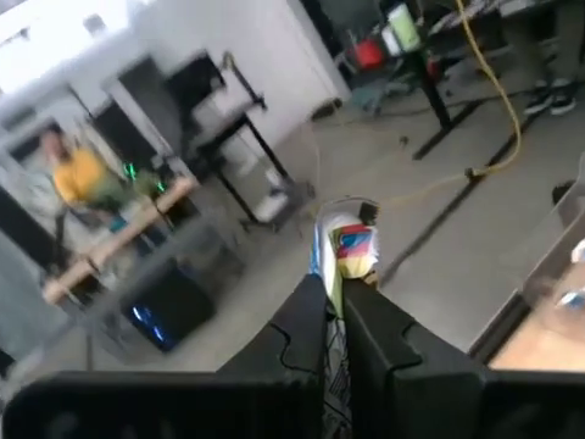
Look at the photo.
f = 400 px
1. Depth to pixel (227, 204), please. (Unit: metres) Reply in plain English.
The camera is separated from pixel (227, 204) by 4.186 metres.
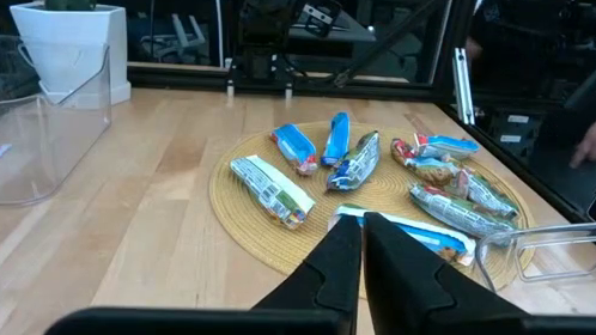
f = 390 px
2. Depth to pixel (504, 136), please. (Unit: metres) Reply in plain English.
The camera is separated from pixel (504, 136) by 0.823 metres.
